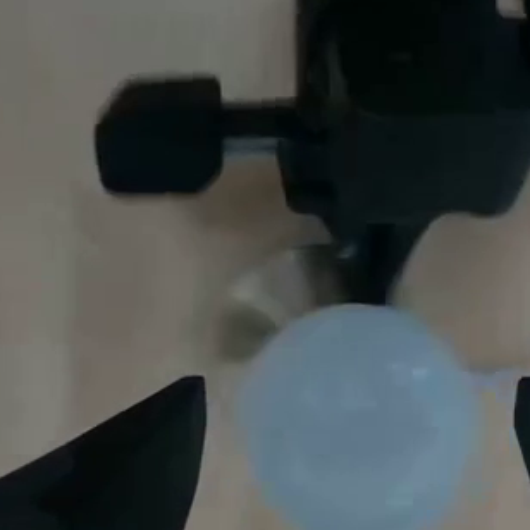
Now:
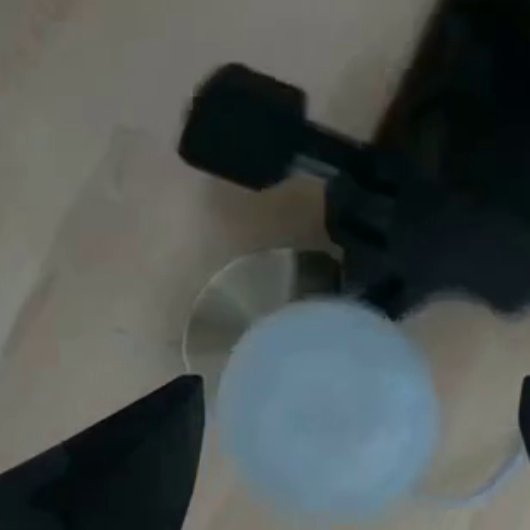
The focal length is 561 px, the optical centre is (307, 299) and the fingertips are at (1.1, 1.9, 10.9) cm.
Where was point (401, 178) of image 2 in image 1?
[324, 119]
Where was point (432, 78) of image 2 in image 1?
[311, 3]
